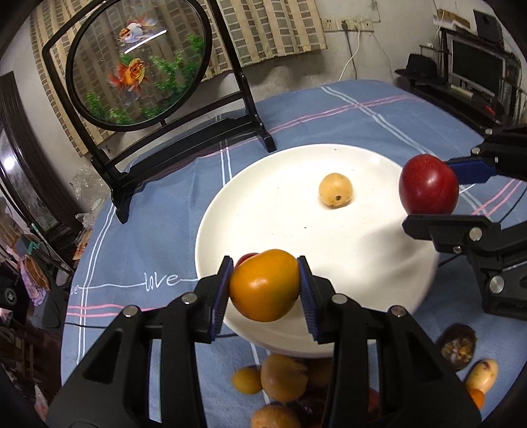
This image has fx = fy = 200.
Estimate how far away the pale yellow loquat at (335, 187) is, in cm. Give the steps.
Actual size ≈ 4.0 cm
Edge pixels: (335, 172), (335, 208)
Size in pixels = 208 − 172 = 36 px
Depth = focal length × actual size ÷ size in pixels = 200 × 4.0 ÷ 36 = 22.2 cm
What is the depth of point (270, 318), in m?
0.093
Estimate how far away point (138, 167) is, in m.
0.375
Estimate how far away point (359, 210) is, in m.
0.211
